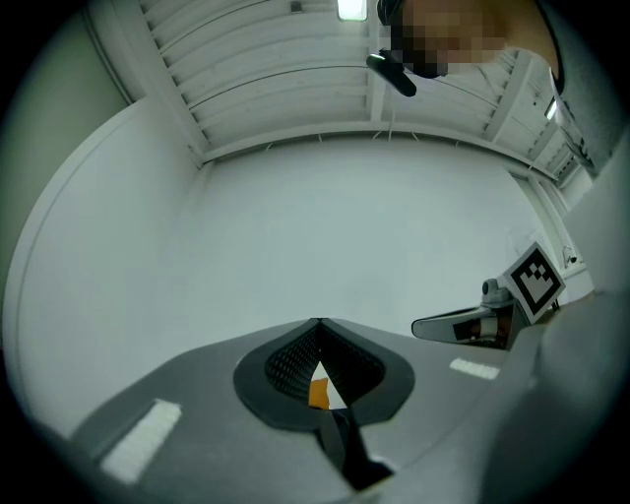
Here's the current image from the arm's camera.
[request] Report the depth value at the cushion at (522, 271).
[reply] not in this picture
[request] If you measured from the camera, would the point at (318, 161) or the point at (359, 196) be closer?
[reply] the point at (359, 196)
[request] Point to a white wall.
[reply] (324, 227)
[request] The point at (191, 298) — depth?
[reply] 29.0 inches
